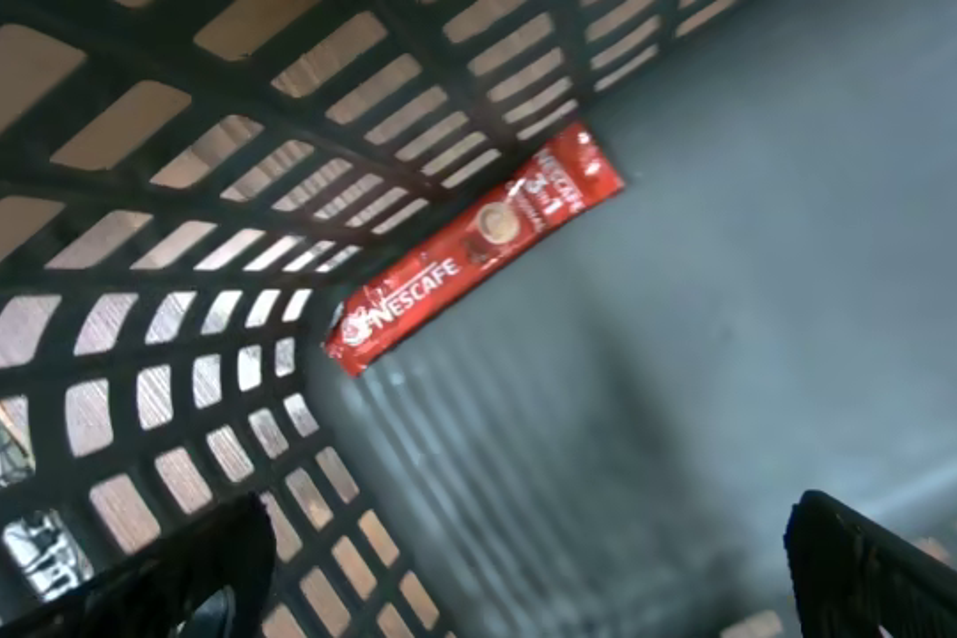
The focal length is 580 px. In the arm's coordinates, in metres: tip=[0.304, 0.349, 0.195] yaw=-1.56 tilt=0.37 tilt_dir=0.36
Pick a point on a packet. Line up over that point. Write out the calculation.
Packet: pixel (564, 179)
Where the gripper would land: (579, 354)
Error right in the image ≈ -0.007 m
Error up in the image ≈ 0.078 m
Image right, in the arm's axes = (cos(yaw), sin(yaw)) = (cos(-1.56), sin(-1.56)) = (0.011, -1.000)
Image up, in the arm's axes = (-sin(yaw), cos(yaw)) = (1.000, 0.011)
Move = error right · image right + error up · image up = -0.007 · (0.011, -1.000) + 0.078 · (1.000, 0.011) = (0.078, 0.008) m
New position = tip + move = (0.304, 0.349) + (0.078, 0.008) = (0.382, 0.357) m
Length of the move = √(0.078² + 0.008²) = 0.078 m
Already lined up (within 0.02 m)? 0.078 ≥ 0.02, so no
